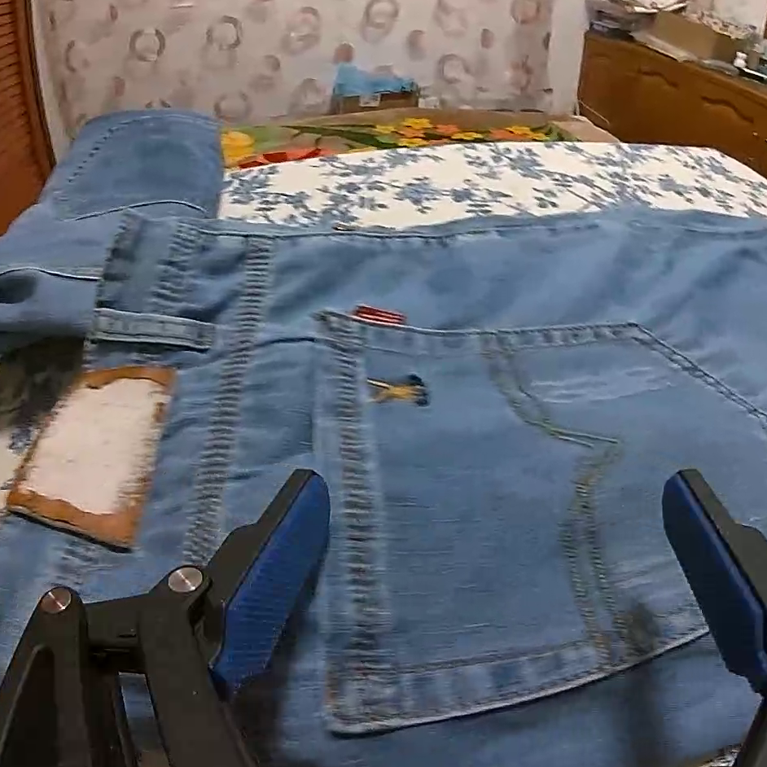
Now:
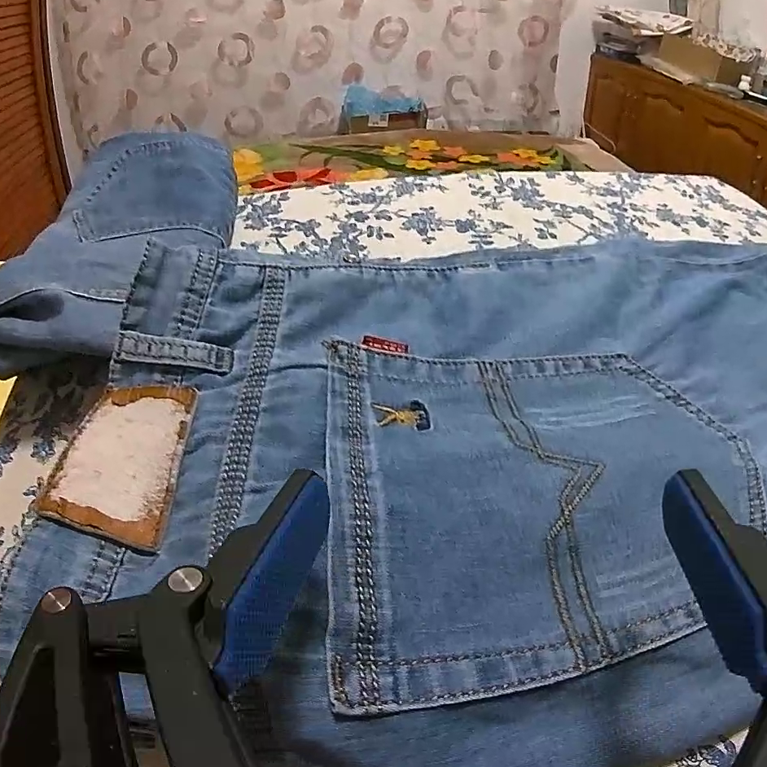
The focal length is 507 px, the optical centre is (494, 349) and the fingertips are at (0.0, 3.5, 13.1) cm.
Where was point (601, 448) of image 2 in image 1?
[617, 422]
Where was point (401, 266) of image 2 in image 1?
[395, 234]
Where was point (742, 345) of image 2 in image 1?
[758, 315]
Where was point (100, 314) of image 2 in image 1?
[76, 293]
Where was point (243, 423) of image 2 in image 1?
[226, 403]
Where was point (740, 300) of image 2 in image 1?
[752, 269]
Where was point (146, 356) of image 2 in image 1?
[122, 334]
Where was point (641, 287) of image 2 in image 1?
[650, 254]
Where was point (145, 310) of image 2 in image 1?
[121, 285]
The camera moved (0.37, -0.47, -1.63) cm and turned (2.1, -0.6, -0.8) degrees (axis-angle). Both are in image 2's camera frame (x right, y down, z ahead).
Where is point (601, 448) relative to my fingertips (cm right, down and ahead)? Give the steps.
Same point in image 1: (617, 422)
Lens distortion: small
Corrected for the turn = (617, 422) rotated by (-2.1, 0.6, 0.8) degrees = (622, 443)
Parallax in x = 622 - 601 = 21 px
Pixels from centre = 622 - 494 = 128 px
Depth = (focal length * move right - pixels from centre * move ahead) / parallax = (507 * 0.37 - 128 * (-1.63)) / 21 = (187.59 - (-208.64)) / 21 = 396.23 / 21 = 18.9 cm
Right of the camera: about 4.1 cm
Down from the camera: about 3.8 cm
Offset = (right, down, depth) - fingertips = (4.1, 3.8, 18.9) - (0.0, 3.5, 13.1) = (4.1, 0.3, 5.8) cm
Between the fingers? no
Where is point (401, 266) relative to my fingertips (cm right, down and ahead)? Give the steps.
Same point in image 1: (395, 234)
Lens distortion: too large to triangulate
Depth by eye: about 25.3 cm
Right of the camera: about -4.8 cm
Down from the camera: about -4.2 cm
Offset = (right, down, depth) - fingertips = (-4.8, -4.2, 25.3) - (0.0, 3.5, 13.1) = (-4.8, -7.7, 12.2) cm
Between the fingers? no
